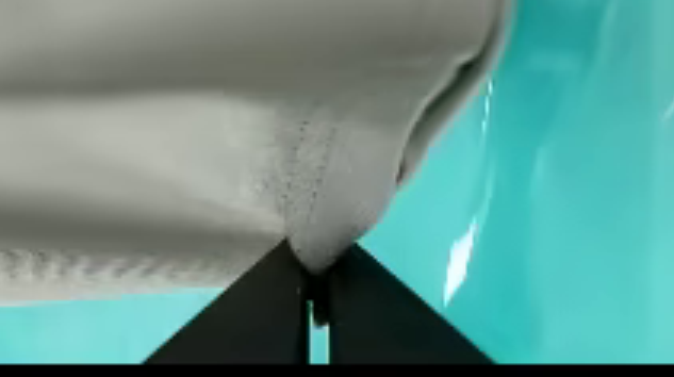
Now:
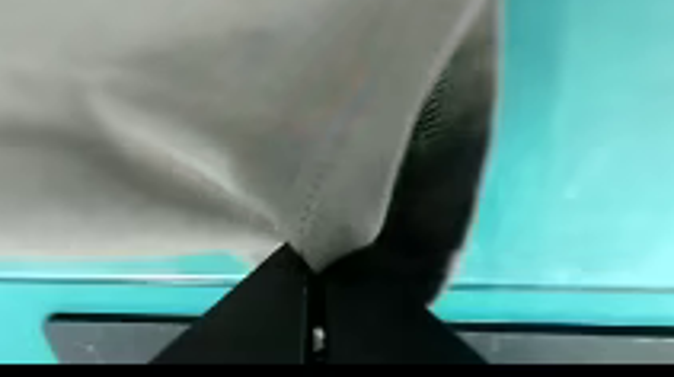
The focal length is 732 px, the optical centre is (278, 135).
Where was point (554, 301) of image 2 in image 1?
out of view
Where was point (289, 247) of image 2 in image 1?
on the gripper
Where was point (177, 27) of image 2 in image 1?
hidden
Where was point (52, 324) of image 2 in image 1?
out of view
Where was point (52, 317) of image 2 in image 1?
out of view
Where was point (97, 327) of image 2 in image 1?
out of view
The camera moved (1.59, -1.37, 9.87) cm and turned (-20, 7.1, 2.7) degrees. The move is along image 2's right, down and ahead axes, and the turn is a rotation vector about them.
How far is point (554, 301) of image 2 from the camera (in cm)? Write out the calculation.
Same point in image 1: out of view, so can't triangulate
Depth ≈ 25.7 cm
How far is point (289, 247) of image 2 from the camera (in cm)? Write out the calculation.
Same point in image 1: it moves with the camera, so can't triangulate
Depth ≈ 15.2 cm
